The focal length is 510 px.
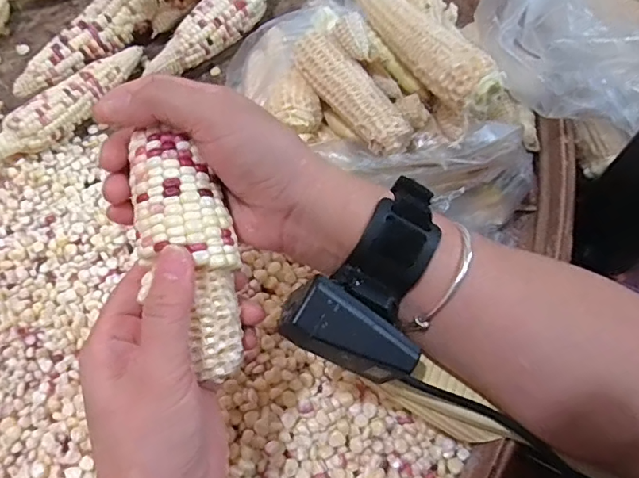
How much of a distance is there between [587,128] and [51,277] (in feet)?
1.487

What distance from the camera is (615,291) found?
0.916 feet

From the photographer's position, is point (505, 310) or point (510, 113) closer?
point (505, 310)

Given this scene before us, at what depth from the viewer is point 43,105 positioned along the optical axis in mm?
463

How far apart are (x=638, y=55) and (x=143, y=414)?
0.382 meters

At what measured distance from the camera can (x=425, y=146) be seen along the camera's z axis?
378mm

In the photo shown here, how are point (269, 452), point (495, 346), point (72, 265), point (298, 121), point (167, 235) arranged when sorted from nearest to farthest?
point (167, 235)
point (495, 346)
point (269, 452)
point (298, 121)
point (72, 265)

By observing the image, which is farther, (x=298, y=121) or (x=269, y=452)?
(x=298, y=121)

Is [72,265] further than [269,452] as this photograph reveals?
Yes

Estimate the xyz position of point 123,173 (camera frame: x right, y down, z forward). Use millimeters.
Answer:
(-102, -34, 260)

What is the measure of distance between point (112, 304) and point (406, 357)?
0.497ft

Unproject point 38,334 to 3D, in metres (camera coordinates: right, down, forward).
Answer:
(-0.217, 0.074, 0.382)

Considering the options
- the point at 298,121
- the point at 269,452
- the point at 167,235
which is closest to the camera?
the point at 167,235

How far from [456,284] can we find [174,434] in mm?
151

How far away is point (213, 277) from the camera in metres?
0.249

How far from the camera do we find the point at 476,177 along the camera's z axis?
1.368ft

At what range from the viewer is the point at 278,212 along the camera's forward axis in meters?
0.259

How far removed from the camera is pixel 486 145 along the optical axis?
38.2 cm

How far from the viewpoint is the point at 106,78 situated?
497mm

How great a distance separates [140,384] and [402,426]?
21.3 centimetres

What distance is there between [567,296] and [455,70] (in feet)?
0.513

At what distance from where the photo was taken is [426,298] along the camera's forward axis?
26.8 cm

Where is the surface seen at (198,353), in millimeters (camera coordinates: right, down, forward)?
(-59, 55, 242)
